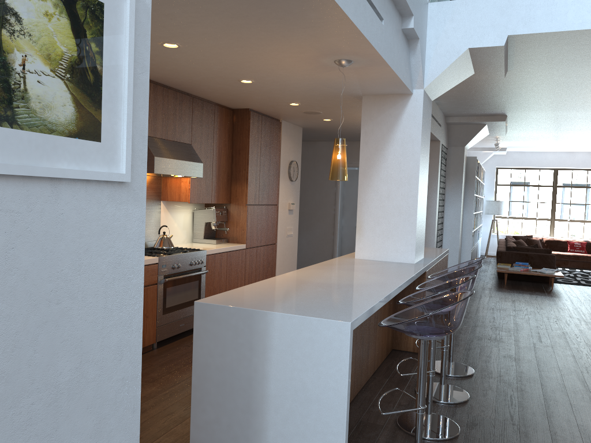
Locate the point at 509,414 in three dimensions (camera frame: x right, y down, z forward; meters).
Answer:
(1.50, 1.35, 3.59)

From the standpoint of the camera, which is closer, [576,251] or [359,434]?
[359,434]

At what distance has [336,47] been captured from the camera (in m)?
3.53

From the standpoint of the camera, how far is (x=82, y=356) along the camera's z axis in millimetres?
1194

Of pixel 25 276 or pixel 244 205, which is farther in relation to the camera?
pixel 244 205

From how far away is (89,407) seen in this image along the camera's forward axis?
1223mm

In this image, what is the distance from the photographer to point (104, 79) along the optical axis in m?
1.20

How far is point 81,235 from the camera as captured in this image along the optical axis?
1.17 metres

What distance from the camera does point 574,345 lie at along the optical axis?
5.47 meters

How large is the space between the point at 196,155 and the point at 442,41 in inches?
105

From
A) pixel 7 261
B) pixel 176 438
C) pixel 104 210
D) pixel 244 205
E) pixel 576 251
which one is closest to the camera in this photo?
pixel 7 261

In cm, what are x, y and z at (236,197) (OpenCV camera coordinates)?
(-72, -29, 625)

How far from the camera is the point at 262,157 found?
650cm

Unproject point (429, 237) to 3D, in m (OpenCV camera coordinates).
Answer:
(2.28, 0.27, 8.75)

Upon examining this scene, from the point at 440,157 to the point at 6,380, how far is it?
8.48 meters

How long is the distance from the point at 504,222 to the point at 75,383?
15238 mm

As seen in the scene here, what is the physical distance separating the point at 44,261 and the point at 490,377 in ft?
13.5

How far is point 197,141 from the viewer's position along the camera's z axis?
18.1 feet

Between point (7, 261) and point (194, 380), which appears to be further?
point (194, 380)

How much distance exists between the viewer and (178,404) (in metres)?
3.53

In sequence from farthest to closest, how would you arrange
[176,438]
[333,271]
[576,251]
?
[576,251]
[333,271]
[176,438]

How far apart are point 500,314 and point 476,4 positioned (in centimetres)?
404

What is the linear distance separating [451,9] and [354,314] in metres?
3.44
